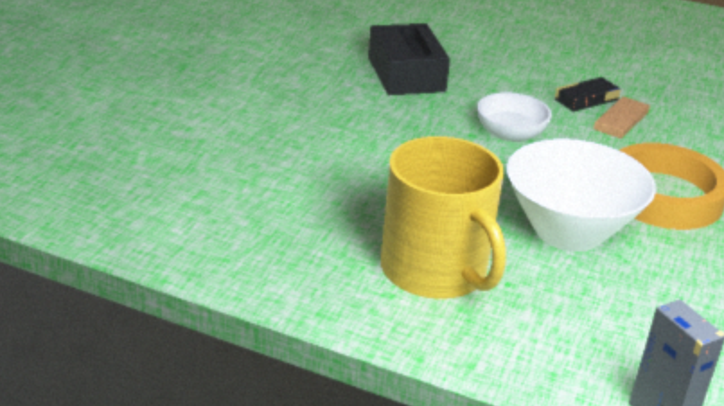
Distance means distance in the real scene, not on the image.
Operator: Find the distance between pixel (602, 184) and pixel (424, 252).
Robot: 19.7 cm
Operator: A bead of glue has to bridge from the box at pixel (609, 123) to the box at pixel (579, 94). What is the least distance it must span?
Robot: 0.6 cm
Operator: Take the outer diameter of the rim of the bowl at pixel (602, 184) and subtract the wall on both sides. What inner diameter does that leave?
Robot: 11.0 cm
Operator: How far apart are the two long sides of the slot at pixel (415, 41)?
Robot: 2.0 cm
